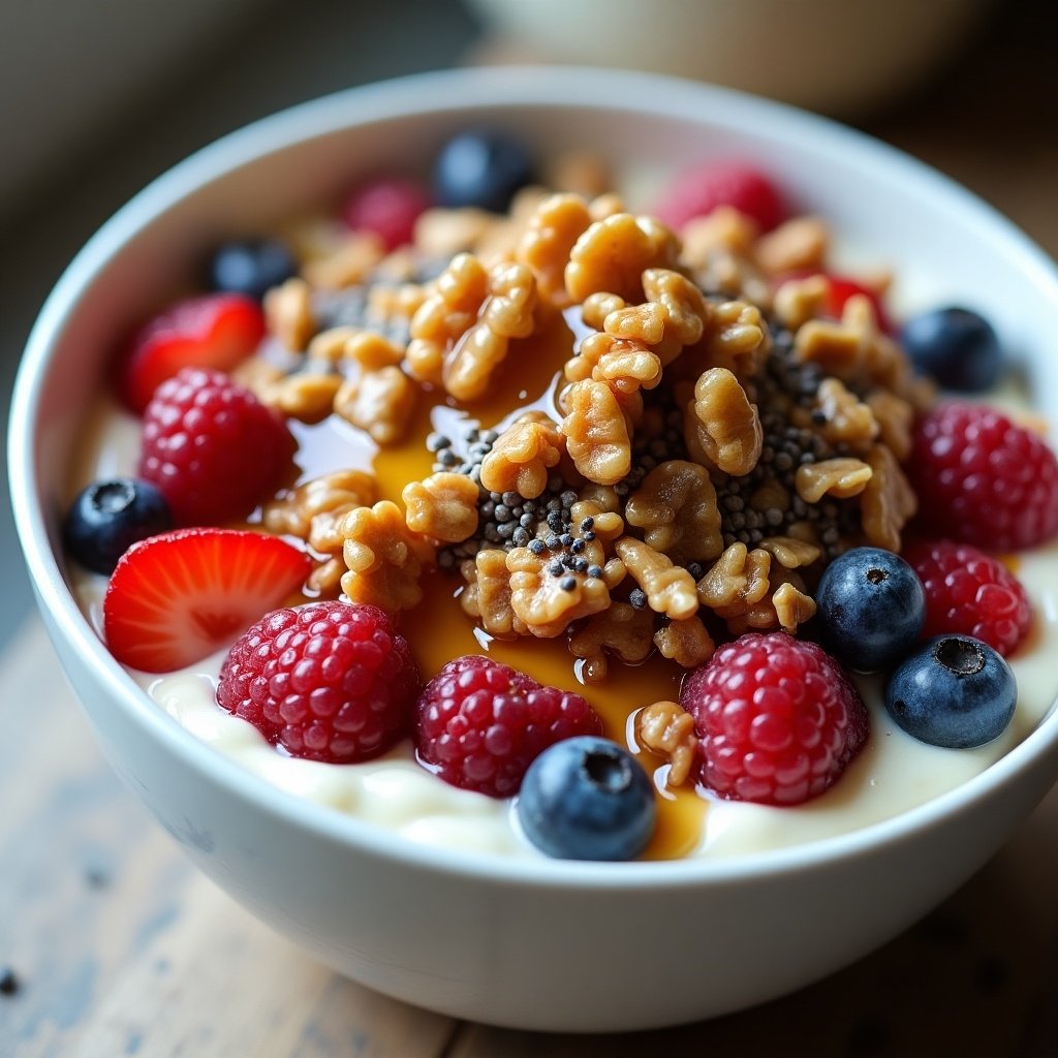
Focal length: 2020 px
[INFO] the chopped walnut at (x=470, y=324) end-to-end length: 2 centimeters
[INFO] the red raspberry at (x=322, y=680) z distance from camera: 23 centimeters
[INFO] the red raspberry at (x=322, y=680) measured width: 2 centimeters
[INFO] depth reading for the chopped walnut at (x=470, y=324): 25 centimeters
[INFO] larger camera distance the blueberry at (x=587, y=801) or the walnut piece at (x=618, y=256): The walnut piece
